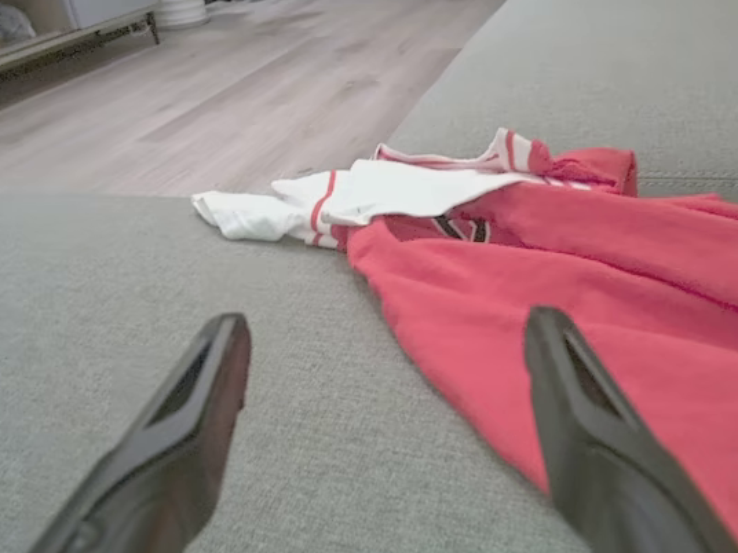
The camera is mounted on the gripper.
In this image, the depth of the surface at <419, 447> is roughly 221 mm.
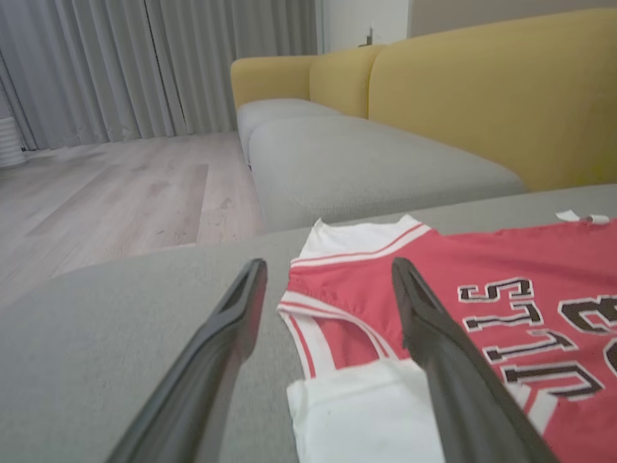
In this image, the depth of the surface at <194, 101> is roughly 3327 mm.
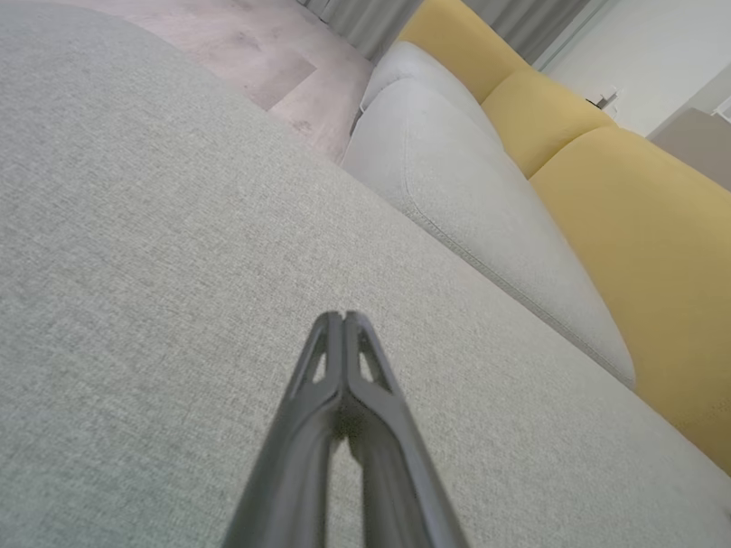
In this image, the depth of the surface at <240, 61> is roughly 1562 mm.
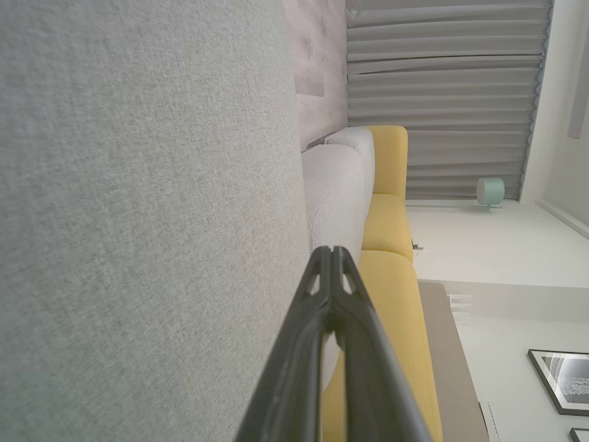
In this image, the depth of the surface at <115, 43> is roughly 137 mm.
